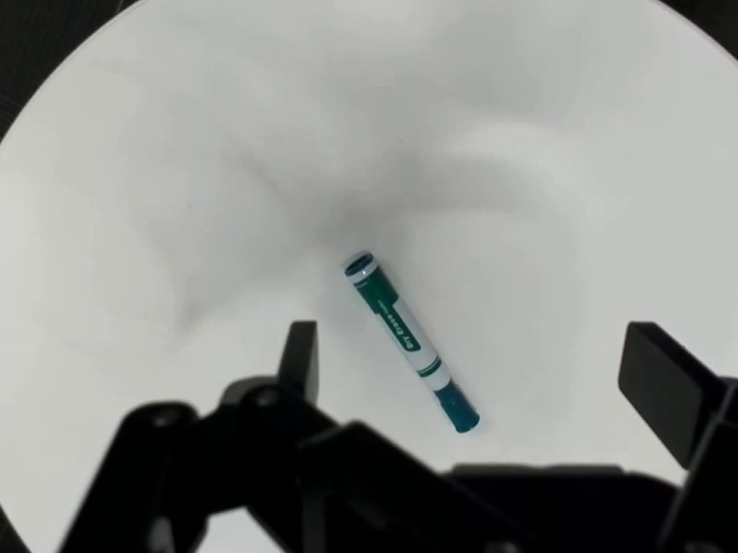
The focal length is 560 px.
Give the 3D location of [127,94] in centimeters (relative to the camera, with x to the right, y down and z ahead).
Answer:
(-13.9, -10.4, 32.3)

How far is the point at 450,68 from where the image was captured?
1.016 ft

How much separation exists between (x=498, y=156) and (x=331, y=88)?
0.10 metres

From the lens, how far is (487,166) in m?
0.33

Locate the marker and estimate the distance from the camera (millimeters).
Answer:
[410, 339], 357 millimeters

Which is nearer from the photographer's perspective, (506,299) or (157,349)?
(506,299)

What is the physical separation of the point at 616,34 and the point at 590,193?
3.33 inches

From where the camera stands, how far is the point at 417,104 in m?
0.32

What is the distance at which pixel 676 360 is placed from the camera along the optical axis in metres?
0.13

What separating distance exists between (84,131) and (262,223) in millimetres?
116

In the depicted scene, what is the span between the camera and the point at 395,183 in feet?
1.10

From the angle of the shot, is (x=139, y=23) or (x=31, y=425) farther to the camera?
(x=31, y=425)

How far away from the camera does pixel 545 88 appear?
1.019 ft

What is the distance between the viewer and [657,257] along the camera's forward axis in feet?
1.12

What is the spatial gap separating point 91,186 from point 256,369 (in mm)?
156

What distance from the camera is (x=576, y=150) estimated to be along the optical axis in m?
0.32

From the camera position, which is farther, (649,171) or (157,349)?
(157,349)

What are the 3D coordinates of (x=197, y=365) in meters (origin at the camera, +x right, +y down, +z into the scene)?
(-0.116, 0.061, 0.383)
